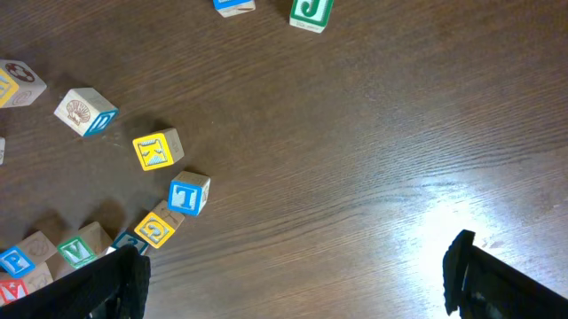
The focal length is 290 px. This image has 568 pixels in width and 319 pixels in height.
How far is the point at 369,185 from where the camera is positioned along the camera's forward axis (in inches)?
11.86

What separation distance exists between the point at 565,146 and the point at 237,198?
33.8 cm

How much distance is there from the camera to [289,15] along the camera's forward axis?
9.23 inches

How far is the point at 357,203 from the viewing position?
30.7 cm

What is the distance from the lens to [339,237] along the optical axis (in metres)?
0.318

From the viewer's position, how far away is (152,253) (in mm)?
326

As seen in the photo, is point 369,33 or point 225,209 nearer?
point 369,33

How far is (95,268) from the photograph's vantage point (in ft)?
0.236

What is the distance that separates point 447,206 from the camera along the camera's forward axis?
0.306 meters

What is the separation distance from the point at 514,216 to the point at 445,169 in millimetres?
98

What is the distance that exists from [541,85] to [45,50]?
0.473 m

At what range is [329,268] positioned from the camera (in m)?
0.328

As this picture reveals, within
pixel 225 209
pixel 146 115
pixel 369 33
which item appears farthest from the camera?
pixel 225 209

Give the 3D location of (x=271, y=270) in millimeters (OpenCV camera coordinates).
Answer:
(-12, 129, 330)

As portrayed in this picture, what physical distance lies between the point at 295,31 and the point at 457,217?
25.7cm

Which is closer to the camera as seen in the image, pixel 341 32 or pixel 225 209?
pixel 341 32

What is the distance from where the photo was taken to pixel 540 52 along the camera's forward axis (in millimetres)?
265

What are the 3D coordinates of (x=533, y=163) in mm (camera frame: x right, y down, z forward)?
(259, 5, 293)

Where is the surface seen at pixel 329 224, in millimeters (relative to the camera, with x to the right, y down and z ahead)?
(53, 72, 314)

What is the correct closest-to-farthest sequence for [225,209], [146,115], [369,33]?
[369,33] < [146,115] < [225,209]

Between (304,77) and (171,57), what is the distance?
0.127 meters

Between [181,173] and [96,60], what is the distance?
0.133 m
